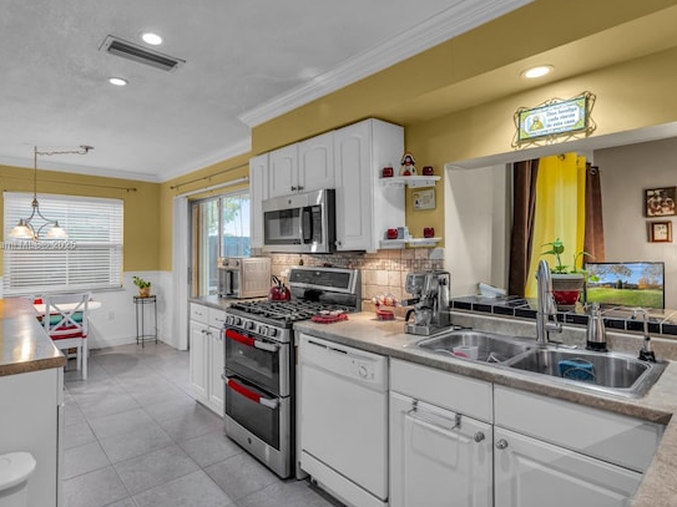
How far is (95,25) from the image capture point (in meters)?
2.05

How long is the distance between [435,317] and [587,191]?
3.86 ft

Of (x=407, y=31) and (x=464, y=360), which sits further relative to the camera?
(x=407, y=31)

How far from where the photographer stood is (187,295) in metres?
5.81

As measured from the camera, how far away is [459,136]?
8.29ft

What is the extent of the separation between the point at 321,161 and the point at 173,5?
1311 millimetres

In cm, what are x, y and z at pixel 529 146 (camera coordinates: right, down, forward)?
(99, -56, 222)

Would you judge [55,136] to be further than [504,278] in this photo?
Yes

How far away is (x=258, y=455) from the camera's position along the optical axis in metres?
2.69

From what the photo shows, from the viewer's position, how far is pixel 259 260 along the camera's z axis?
367 cm

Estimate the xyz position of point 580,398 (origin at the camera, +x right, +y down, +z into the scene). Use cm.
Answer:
(77, 46, 139)

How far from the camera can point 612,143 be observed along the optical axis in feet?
6.90

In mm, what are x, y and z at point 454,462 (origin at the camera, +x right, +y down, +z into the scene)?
(464, 845, 1727)

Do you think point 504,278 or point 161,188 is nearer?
point 504,278

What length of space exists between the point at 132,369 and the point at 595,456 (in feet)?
15.3

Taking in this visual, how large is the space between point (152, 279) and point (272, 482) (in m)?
4.45

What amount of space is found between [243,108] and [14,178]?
3.59m

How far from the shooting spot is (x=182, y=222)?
5.69 m

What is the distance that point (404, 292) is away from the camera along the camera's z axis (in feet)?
9.20

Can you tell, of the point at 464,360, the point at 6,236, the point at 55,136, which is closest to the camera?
the point at 464,360

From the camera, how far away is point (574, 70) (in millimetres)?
1995

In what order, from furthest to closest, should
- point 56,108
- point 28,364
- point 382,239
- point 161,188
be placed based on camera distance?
1. point 161,188
2. point 56,108
3. point 382,239
4. point 28,364

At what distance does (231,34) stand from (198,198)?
361 cm
